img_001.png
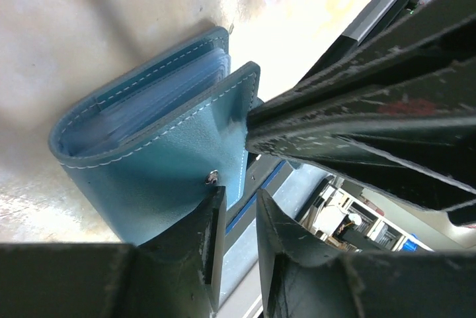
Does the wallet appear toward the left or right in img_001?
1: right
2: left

2: left

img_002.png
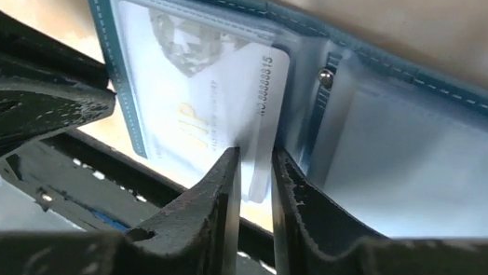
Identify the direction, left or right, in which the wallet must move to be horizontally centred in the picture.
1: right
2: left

2: left

